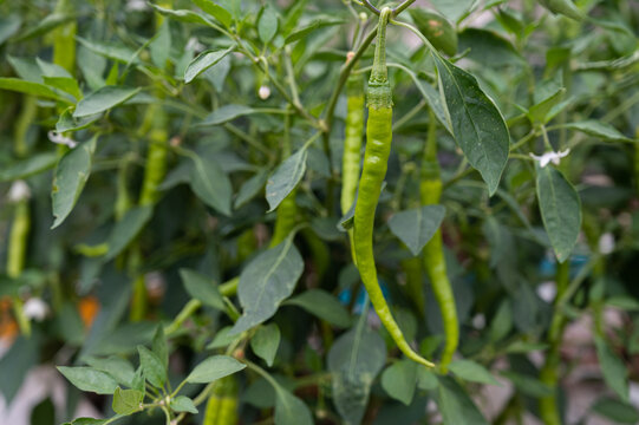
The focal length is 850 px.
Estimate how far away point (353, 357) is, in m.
0.538
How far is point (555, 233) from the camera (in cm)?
46.7
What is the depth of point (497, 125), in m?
0.415
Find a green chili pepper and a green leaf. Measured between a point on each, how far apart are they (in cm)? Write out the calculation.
Green chili pepper: at (375, 188), depth ≈ 42.0 cm
Green leaf: at (475, 122), depth ≈ 41.9 cm
Gap in the image plane ≈ 5.9 cm
Depth gap = 42.0 − 41.9 = 0.1 cm
Straight-line distance = √(gap in the image plane² + depth gap²) = √(5.9² + 0.1²) = 5.9 cm
